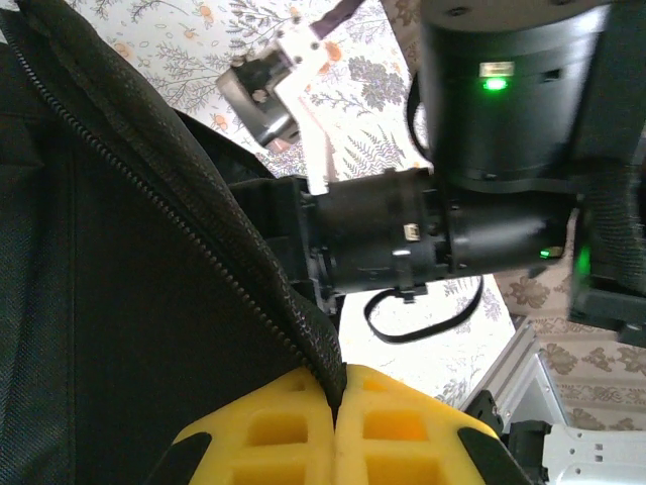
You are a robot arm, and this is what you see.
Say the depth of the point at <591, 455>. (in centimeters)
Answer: 39.8 centimeters.
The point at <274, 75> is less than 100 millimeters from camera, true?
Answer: No.
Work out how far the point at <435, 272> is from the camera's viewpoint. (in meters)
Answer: 0.173 meters.
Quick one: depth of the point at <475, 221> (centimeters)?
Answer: 16.0 centimeters.
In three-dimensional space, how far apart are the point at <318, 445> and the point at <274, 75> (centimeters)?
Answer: 15.9 centimeters.
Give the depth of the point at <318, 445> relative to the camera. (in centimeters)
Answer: 6.2 centimeters.
